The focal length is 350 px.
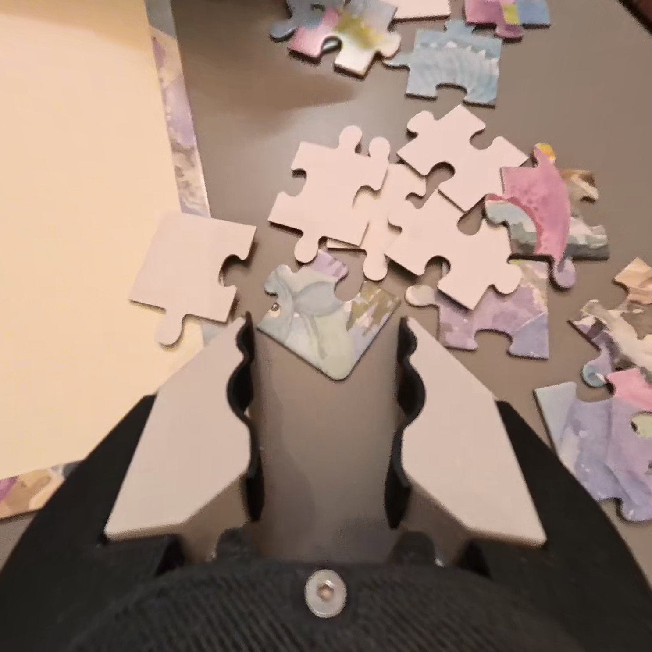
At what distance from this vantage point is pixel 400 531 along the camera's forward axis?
5.03 inches

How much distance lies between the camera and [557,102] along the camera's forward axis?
0.622 feet

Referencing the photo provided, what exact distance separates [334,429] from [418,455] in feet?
0.233

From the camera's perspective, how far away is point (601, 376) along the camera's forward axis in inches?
5.71

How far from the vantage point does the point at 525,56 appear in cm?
20.0

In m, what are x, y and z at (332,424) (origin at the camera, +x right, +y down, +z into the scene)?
(0.003, 0.041, 0.142)

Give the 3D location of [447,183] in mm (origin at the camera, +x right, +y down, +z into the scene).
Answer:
(58, -67, 173)

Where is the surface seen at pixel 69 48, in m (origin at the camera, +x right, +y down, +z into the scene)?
(-0.141, -0.152, 0.207)

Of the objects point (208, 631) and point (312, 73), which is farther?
point (312, 73)

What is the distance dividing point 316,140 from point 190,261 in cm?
8.8

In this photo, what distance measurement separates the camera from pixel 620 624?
47 mm

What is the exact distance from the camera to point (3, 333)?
0.511 ft

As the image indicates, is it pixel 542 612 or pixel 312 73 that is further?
pixel 312 73

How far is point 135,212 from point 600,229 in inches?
8.60

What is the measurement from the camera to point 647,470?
0.133 m

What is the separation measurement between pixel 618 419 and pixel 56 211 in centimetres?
26.6

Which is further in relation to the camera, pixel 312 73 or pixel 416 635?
pixel 312 73

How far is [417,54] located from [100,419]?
0.239 m

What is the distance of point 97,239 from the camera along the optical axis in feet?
0.557

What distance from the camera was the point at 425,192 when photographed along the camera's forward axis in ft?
0.571

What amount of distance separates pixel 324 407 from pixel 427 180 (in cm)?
12.1
